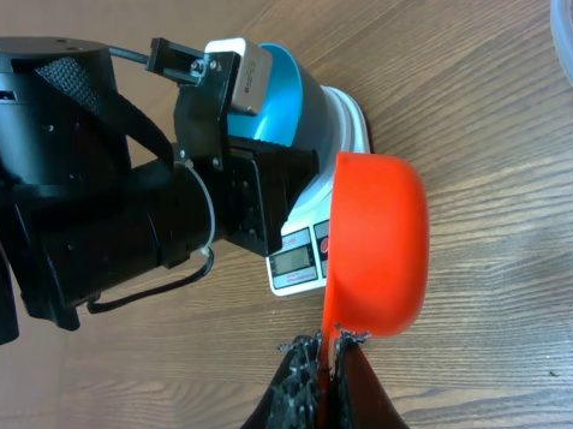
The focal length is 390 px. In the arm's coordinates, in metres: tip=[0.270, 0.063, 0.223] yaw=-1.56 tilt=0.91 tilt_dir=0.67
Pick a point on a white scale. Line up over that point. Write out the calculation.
White scale: at (297, 264)
Spot straight below the gripper: (544, 328)
Offset right in the picture ≈ -0.228 m
Offset up in the picture ≈ 0.060 m
Picture right, in the arm's axes = (cos(yaw), sin(yaw)) = (cos(-1.56), sin(-1.56)) = (0.011, -1.000)
Picture up, in the arm's axes = (-sin(yaw), cos(yaw)) = (1.000, 0.011)
Move = offset right · picture right + offset up · picture up = -0.228 · (0.011, -1.000) + 0.060 · (1.000, 0.011) = (0.057, 0.229) m
Target = tip + move = (0.270, 0.063) + (0.057, 0.229) = (0.327, 0.292) m
Distance to move = √(0.057² + 0.229²) = 0.236 m
Lined up already (within 0.02 m)? 0.236 ≥ 0.02, so no
